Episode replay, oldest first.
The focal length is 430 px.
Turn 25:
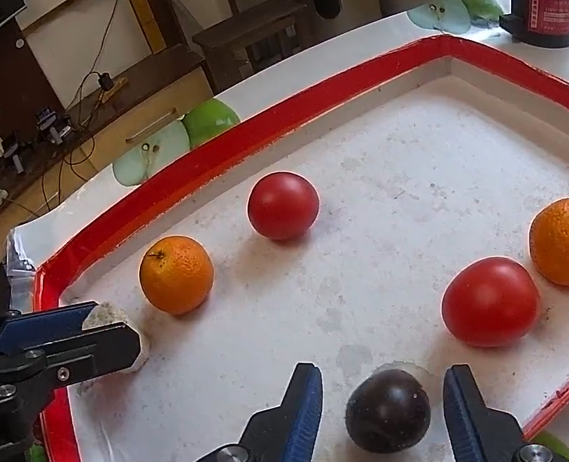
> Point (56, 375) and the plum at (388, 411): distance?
~0.113 meters
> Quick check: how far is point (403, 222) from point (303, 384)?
~0.108 meters
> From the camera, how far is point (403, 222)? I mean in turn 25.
~0.190 meters
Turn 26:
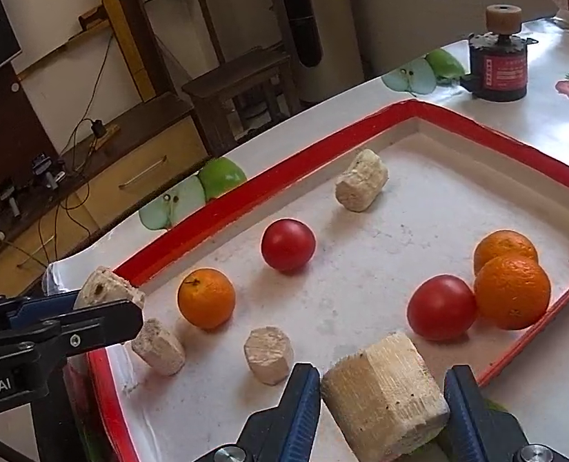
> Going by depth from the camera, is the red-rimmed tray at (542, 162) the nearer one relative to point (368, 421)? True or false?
false
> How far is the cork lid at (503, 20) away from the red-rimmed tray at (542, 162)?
~0.158 meters
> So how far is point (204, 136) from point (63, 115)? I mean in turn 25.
~1.692 meters
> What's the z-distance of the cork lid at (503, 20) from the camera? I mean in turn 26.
~0.305 meters
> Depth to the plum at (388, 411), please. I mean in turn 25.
~0.108 meters
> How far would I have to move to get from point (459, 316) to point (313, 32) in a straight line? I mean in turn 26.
~1.891 meters
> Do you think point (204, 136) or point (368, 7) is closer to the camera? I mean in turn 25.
point (204, 136)
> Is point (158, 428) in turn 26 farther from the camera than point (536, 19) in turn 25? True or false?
false
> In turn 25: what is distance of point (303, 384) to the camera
~0.104 meters
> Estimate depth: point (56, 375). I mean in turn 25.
~0.130 meters
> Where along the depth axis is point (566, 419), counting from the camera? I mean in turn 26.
~0.146 meters
